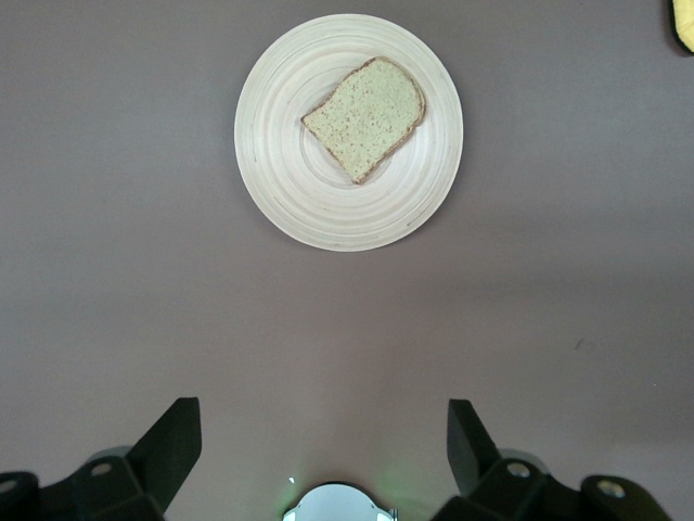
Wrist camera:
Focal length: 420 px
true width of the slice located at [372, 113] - 0.139 m
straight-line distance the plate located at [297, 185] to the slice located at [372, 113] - 0.141 m
